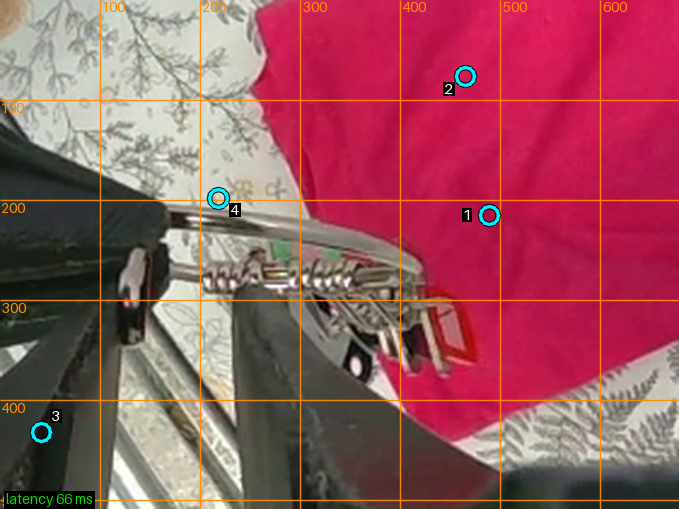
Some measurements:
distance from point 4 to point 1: 132mm.
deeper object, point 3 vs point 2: Point 2.
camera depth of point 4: 462mm.
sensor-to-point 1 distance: 410mm.
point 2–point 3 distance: 356mm.
